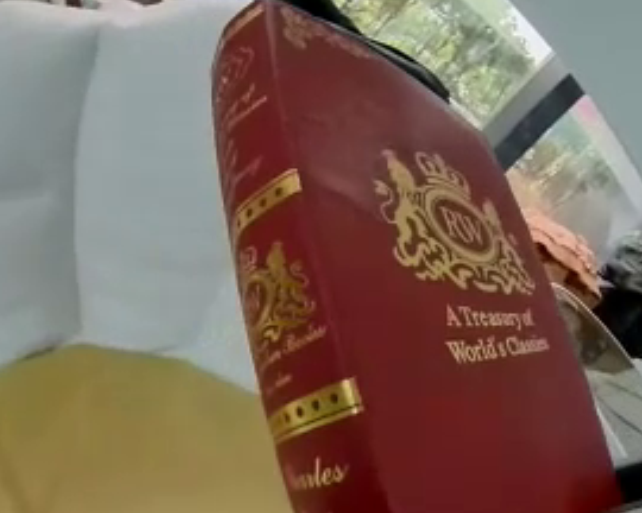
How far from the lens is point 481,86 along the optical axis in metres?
0.944

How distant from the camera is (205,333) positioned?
415mm

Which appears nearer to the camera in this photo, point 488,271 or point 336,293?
point 336,293

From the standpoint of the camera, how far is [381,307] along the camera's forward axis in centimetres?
9.0

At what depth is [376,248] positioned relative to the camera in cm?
10.1

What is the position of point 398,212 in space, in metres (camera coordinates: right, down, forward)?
(0.023, -0.014, 0.112)

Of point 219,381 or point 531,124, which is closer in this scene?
point 219,381

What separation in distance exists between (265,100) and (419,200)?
0.191 ft

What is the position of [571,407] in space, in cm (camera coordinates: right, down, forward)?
(9.5, 5.3, 10.3)

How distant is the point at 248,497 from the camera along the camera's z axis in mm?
287

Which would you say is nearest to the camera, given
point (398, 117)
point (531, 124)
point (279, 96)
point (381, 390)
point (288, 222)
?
point (381, 390)

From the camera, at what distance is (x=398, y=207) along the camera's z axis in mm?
113

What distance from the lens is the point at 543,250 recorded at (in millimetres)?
779

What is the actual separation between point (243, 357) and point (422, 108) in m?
0.339

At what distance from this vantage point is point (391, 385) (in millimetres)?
79

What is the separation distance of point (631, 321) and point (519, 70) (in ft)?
2.667

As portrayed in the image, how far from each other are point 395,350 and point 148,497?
0.907ft

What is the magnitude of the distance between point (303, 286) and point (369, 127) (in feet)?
0.228

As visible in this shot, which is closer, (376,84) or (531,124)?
(376,84)

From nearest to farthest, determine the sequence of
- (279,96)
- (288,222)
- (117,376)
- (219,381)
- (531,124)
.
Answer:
(288,222), (279,96), (117,376), (219,381), (531,124)

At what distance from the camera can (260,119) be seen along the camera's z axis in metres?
0.117

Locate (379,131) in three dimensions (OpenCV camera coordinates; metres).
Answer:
(0.019, -0.045, 0.130)
